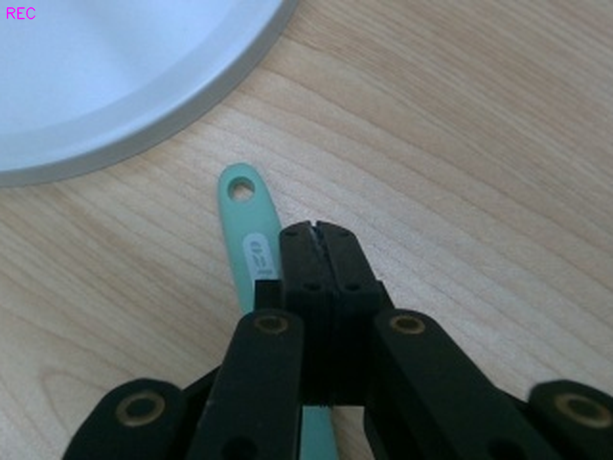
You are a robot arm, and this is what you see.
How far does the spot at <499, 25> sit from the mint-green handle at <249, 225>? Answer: 4.2 inches
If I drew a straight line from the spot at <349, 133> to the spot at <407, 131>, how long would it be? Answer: 0.7 inches
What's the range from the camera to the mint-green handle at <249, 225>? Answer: 4.7 inches
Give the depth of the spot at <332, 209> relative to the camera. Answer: 5.0 inches
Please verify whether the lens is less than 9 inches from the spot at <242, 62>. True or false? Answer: true
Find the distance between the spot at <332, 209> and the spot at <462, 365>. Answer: 2.9 inches
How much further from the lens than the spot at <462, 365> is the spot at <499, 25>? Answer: 3.1 inches
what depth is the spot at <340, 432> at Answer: 3.8 inches
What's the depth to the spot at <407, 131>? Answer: 5.3 inches
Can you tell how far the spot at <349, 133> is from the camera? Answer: 5.2 inches
